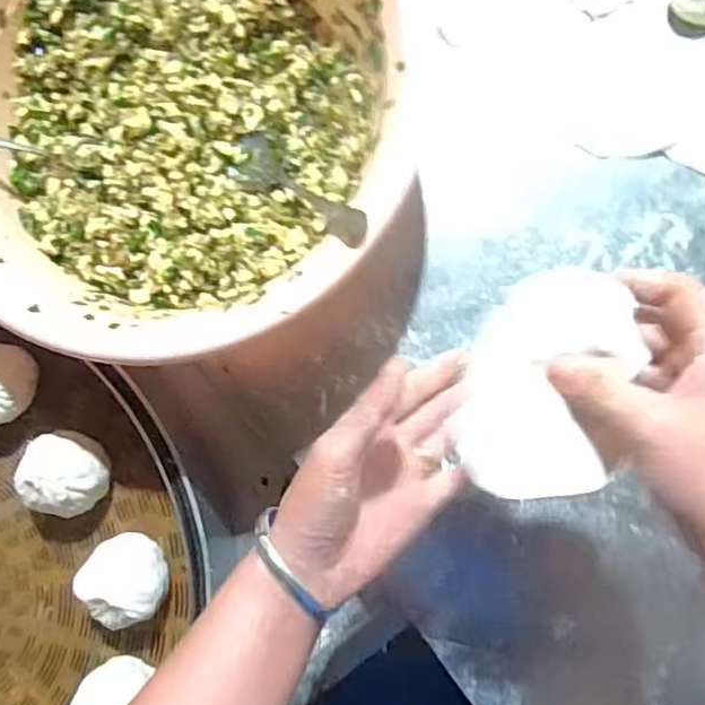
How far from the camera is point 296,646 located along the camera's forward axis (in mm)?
334

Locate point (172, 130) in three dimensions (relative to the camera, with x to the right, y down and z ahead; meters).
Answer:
(-0.134, -0.164, 0.504)

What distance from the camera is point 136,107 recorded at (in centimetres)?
50.8

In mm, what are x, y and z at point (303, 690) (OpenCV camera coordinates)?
(-42, 279, 576)

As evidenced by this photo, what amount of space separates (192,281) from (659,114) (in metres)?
0.358

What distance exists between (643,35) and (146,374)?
470 millimetres

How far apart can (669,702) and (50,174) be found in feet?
1.924

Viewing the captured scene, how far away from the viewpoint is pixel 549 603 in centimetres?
52.2

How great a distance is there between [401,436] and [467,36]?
1.034 feet

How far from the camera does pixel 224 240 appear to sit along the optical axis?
47.8 centimetres

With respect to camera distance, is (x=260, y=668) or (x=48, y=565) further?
(x=48, y=565)

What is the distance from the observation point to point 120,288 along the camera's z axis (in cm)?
49.4

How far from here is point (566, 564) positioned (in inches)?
20.56

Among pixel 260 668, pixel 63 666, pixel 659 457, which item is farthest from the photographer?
pixel 63 666

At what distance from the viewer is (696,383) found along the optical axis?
29.7 cm

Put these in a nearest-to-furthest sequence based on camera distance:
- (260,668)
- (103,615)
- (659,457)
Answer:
(659,457), (260,668), (103,615)

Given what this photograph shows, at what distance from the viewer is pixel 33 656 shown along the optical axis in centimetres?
54.6

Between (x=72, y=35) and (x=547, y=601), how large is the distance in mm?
543

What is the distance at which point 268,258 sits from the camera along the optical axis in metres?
0.476

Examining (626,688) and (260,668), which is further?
(626,688)

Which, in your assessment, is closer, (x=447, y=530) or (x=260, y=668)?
(x=260, y=668)

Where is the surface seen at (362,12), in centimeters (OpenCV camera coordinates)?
(0.5, -22.4, 46.0)

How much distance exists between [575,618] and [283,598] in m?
0.278
